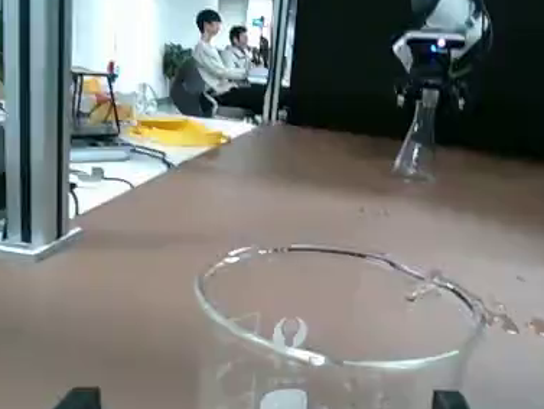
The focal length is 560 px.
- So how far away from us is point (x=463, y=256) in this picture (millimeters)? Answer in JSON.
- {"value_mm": 613}
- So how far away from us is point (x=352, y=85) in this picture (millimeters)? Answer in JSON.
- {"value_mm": 1601}
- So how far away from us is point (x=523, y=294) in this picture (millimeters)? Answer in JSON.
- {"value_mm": 522}
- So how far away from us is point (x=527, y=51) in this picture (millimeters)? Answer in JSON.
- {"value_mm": 1487}
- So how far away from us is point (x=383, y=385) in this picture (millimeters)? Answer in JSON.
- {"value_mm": 172}
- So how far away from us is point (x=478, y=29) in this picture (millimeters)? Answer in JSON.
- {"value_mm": 1000}
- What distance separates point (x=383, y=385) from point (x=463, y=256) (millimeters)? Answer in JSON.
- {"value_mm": 477}
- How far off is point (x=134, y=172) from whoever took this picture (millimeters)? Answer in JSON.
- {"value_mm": 869}
